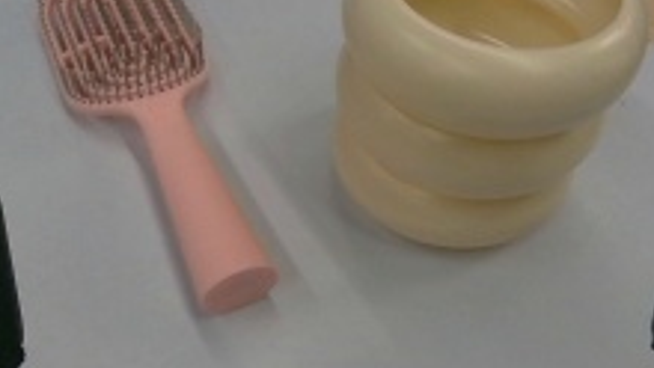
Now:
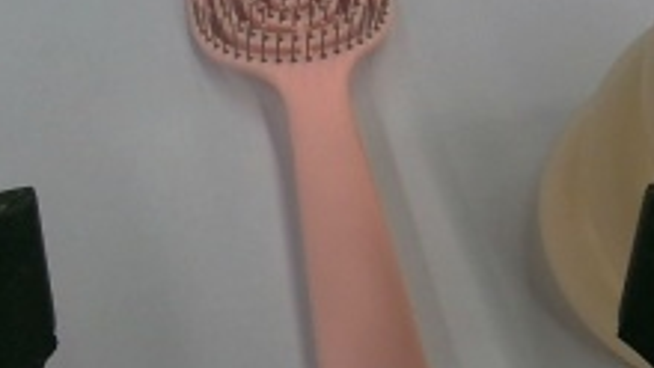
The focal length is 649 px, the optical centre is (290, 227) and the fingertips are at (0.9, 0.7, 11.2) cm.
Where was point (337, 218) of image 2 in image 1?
[187, 179]
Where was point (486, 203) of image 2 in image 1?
[300, 169]
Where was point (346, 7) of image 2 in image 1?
[173, 62]
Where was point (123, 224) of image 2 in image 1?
[29, 233]
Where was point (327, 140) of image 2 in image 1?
[175, 141]
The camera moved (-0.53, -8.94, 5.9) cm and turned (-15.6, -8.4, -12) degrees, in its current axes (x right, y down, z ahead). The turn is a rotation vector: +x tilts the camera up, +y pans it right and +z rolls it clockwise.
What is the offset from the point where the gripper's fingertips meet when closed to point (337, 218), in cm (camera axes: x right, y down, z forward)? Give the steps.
Match in image 1: (187, 179)
Lens distortion: small
Without the rotation = (187, 179) rotated by (15.6, 8.4, 12) degrees = (312, -16)
Parallax in y = -16 − 218 = -234 px
Pixels from centre = -16 − 227 = -243 px
Depth = (focal length × move down − pixels from centre × move ahead) ÷ parallax = (649 × (-8.94) − (-243) × 5.9) ÷ (-234) = (-5802.06 − (-1433.7)) ÷ (-234) = -4368.36 ÷ (-234) = 18.7 cm
Right of the camera = (x − centre x) × depth ÷ focal length = (337 − 290) × 18.7 ÷ 649 = 1.4 cm
Down from the camera = (y − centre y) × depth ÷ focal length = (218 − 227) × 18.7 ÷ 649 = -0.3 cm
From the fingertips = (right, down, depth) − fingertips = (1.4, -0.3, 18.7) − (0.9, 0.7, 11.2) = (0.5, -1.0, 7.5) cm
If I closed now, would that point be between the fingertips? no
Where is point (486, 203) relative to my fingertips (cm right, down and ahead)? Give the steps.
Match in image 1: (300, 169)
Lens distortion: small
Without the rotation = (300, 169) rotated by (15.6, 8.4, 12) degrees = (432, -5)
Parallax in y = -5 − 203 = -208 px
Pixels from centre = -5 − 227 = -232 px
Depth = (focal length × move down − pixels from centre × move ahead) ÷ parallax = (649 × (-8.94) − (-232) × 5.9) ÷ (-208) = (-5802.06 − (-1368.8)) ÷ (-208) = -4433.26 ÷ (-208) = 21.3 cm
Right of the camera = (x − centre x) × depth ÷ focal length = (486 − 290) × 21.3 ÷ 649 = 6.4 cm
Down from the camera = (y − centre y) × depth ÷ focal length = (203 − 227) × 21.3 ÷ 649 = -0.8 cm
From the fingertips = (right, down, depth) − fingertips = (6.4, -0.8, 21.3) − (0.9, 0.7, 11.2) = (5.5, -1.5, 10.1) cm
If I closed now, would that point be between the fingertips? no
